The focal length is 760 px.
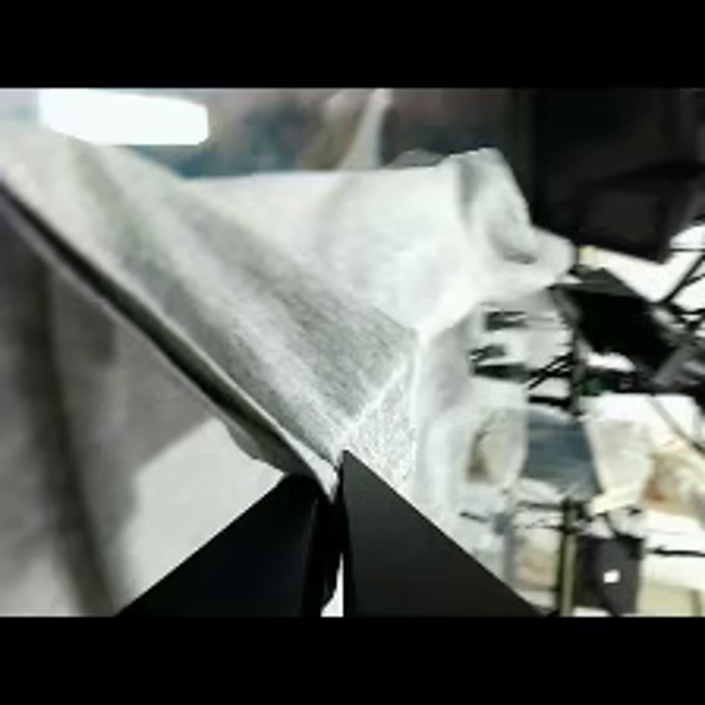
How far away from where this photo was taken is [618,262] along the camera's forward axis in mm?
4420

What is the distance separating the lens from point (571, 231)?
1.69 meters

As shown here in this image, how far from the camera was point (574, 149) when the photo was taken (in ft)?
5.20

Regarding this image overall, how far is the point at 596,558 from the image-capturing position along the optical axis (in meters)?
3.14

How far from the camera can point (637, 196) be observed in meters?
1.58

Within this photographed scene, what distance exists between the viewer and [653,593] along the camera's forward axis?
15.609ft

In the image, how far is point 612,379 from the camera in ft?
8.62

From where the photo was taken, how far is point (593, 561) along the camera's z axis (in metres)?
3.15
